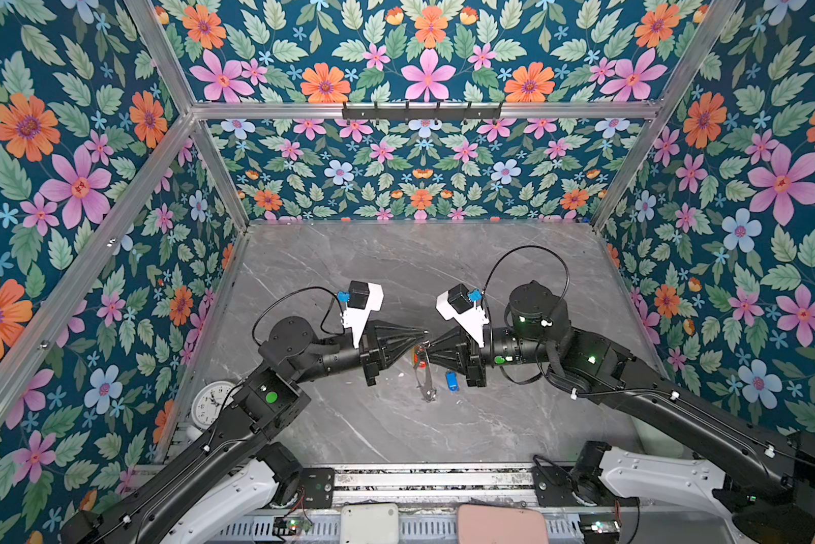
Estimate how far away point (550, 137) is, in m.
1.037
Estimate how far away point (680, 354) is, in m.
0.921
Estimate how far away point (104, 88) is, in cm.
70.8
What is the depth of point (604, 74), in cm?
89.7
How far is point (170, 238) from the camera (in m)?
0.912
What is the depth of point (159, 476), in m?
0.444
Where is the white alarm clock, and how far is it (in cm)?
(213, 398), 83.6 cm
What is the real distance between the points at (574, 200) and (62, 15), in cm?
128.6
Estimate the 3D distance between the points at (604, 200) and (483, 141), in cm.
46.3
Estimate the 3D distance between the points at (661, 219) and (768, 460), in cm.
71.7
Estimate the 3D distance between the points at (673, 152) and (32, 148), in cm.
130.7
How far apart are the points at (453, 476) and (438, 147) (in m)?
0.818
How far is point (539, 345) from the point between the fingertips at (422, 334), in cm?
17.2
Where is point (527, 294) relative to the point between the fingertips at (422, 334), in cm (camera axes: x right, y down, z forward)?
13.9, -7.0, -7.5
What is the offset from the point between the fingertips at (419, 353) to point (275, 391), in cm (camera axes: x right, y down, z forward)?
-20.4, 3.2, -8.3
